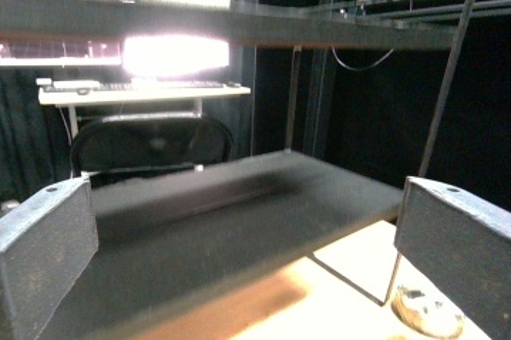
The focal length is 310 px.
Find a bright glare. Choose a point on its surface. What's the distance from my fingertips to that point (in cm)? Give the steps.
Where the fingertips would meet: pixel (239, 190), depth ≈ 11.4 cm
Bright glare: pixel (165, 56), depth ≈ 194.6 cm
Forward = object depth - fingertip depth = 194.6 - 11.4 = 183.2 cm
Right of the fingertips ≈ -30.7 cm
Down from the fingertips ≈ -72.4 cm
Straight-line distance = sqrt(forward^2 + right^2 + down^2) = sqrt(183.2^2 + (-30.7)^2 + (-72.4)^2) = 199.4 cm
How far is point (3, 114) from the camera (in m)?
1.770
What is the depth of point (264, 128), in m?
1.840
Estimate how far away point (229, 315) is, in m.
0.360
